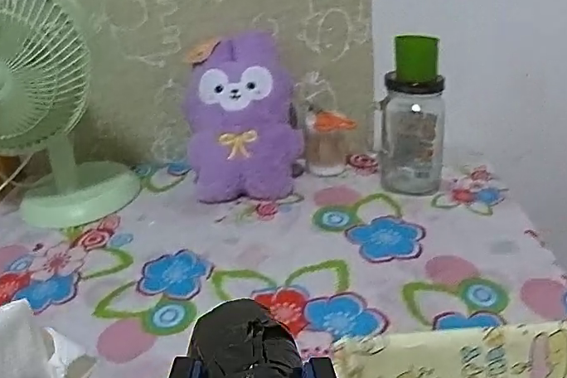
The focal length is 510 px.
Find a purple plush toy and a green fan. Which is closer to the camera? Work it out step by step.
Purple plush toy: at (247, 142), depth ~ 59.6 cm
Green fan: at (3, 52), depth ~ 45.6 cm
Compare the depths: 45.6 < 59.6
Answer: green fan
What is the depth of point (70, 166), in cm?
64.2
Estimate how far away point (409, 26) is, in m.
0.63
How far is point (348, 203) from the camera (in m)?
0.60
